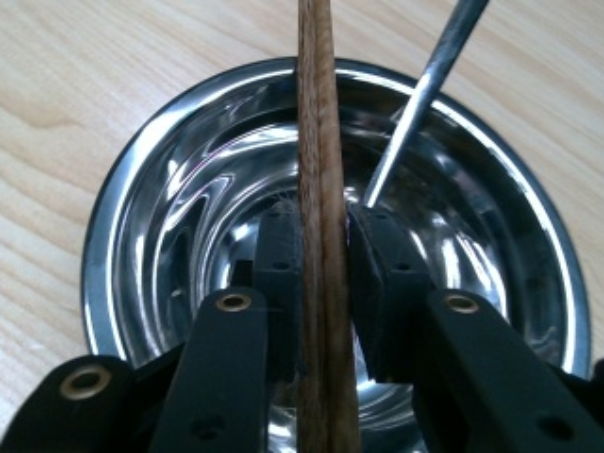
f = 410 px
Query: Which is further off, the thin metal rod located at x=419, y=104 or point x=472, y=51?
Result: point x=472, y=51
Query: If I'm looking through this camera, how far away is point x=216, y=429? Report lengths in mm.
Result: approx. 49 mm
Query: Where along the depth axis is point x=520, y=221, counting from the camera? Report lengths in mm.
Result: approx. 134 mm
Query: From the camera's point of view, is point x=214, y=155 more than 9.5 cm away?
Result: yes
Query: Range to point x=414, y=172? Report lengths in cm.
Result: approx. 15.1 cm
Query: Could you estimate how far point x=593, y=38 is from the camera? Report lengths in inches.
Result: approx. 10.2 in
